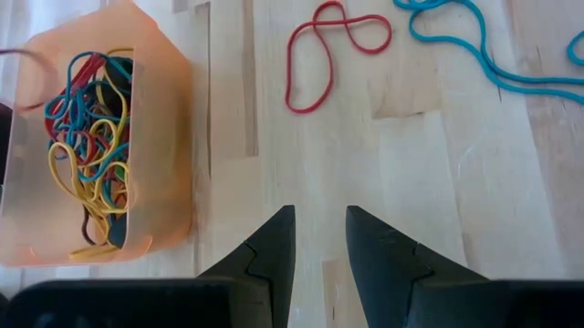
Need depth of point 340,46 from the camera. Approx. 8.7 inches.
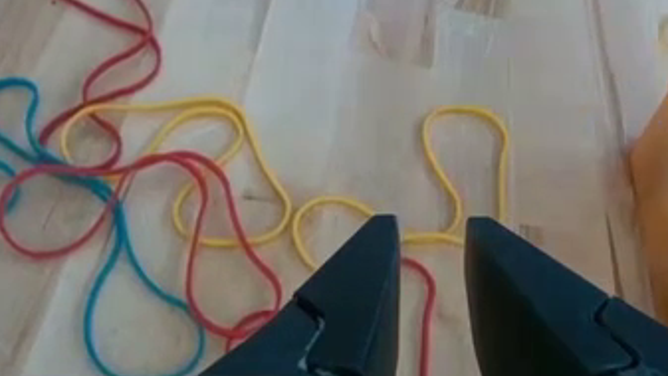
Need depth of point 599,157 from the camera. Approx. 12.3 inches.
